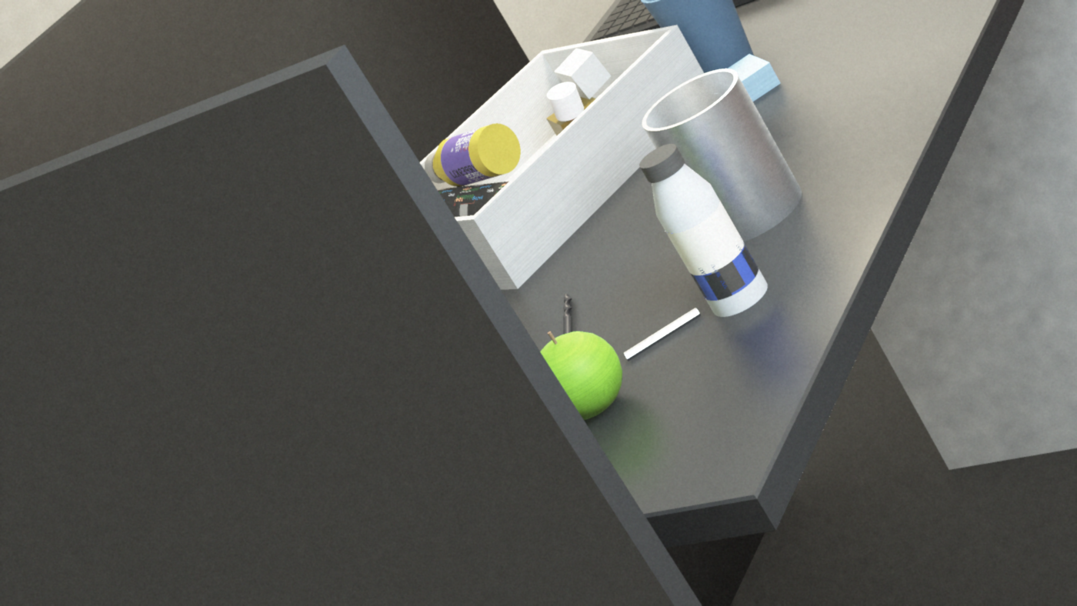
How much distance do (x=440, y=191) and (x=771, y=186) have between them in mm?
419

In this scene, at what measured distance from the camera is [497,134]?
1785 millimetres

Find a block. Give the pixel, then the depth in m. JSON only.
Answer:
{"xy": [583, 72], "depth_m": 1.865}

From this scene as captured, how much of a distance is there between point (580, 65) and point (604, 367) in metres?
0.534

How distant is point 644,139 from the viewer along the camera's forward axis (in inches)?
70.83

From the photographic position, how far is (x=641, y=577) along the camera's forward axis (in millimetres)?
1112

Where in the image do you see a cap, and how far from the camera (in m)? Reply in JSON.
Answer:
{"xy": [565, 101], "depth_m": 1.841}

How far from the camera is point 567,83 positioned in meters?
1.857

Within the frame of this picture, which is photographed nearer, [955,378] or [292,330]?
[292,330]

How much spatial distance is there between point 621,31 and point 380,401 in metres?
1.072

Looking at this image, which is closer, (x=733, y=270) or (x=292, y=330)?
(x=292, y=330)

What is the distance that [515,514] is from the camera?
44.25 inches

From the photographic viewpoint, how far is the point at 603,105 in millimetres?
1770

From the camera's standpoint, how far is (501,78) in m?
2.553

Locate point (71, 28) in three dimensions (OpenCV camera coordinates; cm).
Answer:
(-47.2, -27.7, 200.3)

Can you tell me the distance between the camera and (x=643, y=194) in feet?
5.689

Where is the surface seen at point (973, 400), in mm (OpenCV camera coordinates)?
(575, 129, 2621)

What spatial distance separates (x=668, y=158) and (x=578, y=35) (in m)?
2.279

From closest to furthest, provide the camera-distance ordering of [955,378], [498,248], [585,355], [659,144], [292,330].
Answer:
1. [292,330]
2. [585,355]
3. [659,144]
4. [498,248]
5. [955,378]
